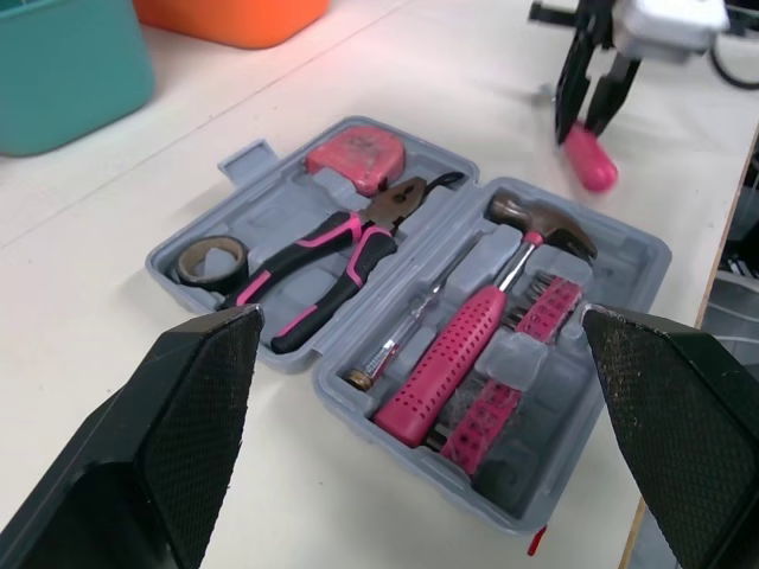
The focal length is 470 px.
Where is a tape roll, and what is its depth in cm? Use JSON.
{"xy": [222, 283], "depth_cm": 27.3}
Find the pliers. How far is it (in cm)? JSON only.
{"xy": [370, 228], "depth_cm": 29.4}
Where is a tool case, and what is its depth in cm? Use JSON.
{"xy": [278, 202], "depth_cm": 32.6}
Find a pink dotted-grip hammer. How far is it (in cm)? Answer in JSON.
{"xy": [407, 415], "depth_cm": 21.8}
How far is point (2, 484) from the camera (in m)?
0.214
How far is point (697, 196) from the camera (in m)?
0.350
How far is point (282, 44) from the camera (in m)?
0.499
